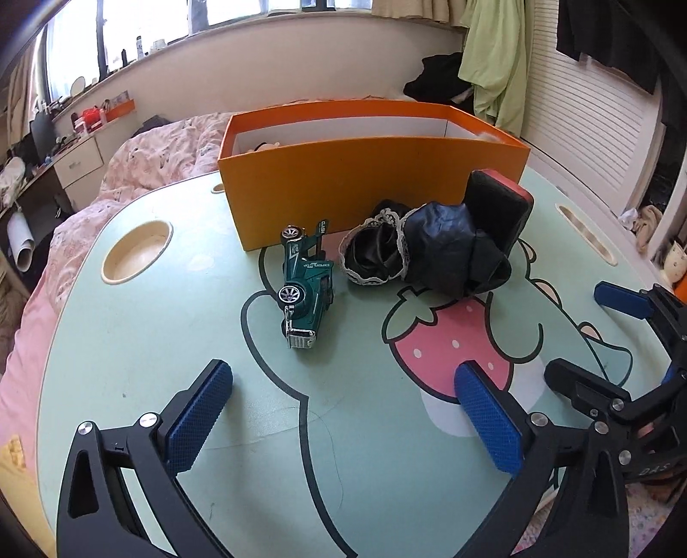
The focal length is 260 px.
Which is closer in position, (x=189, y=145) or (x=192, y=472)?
(x=192, y=472)

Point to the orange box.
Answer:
[369, 180]

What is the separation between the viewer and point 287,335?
0.337 feet

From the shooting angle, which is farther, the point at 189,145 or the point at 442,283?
the point at 189,145

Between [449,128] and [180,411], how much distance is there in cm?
33.5

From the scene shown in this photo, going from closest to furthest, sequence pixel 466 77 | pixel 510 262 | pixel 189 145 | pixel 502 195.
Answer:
1. pixel 502 195
2. pixel 510 262
3. pixel 189 145
4. pixel 466 77

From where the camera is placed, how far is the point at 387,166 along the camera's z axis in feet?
0.464

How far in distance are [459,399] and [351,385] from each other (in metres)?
0.049

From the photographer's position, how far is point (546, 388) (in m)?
0.100

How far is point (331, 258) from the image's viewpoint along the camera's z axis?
160mm

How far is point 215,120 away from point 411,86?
95.3 centimetres

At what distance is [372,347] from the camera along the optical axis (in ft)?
0.399

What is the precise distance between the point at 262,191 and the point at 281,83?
4.395 ft

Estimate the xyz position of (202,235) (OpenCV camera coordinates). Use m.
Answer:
(-0.105, -0.041, 0.179)

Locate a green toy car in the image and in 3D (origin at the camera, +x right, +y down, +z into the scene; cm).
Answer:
[306,286], at (-1.5, 0.0, 11.1)

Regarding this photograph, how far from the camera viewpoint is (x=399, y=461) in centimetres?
8.6

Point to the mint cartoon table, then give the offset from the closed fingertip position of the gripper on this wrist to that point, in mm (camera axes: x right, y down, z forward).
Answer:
(142, 344), offset (-114, -3, -13)

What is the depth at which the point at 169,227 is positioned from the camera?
0.186 meters

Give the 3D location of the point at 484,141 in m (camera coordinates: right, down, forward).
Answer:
(0.096, -0.097, 0.137)

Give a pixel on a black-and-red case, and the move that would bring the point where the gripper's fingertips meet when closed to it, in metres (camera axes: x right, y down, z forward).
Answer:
(498, 206), offset (0.082, -0.077, -0.016)

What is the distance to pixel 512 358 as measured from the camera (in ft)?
0.372
